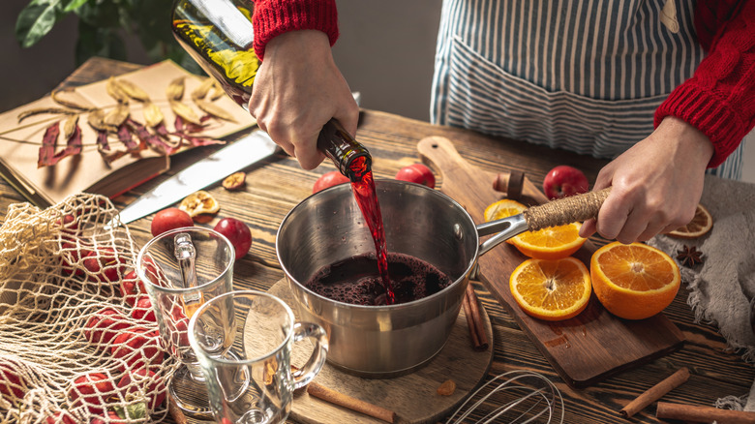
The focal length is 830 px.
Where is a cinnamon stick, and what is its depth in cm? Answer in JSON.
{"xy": [655, 392], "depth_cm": 61.7}
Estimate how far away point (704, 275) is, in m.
0.703
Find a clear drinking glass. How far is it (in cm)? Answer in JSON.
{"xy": [181, 294], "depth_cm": 57.3}
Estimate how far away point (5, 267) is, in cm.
65.4
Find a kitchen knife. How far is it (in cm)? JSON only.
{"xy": [201, 174], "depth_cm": 82.8}
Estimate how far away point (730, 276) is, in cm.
69.1
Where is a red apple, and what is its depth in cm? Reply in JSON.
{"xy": [137, 348], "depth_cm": 62.2}
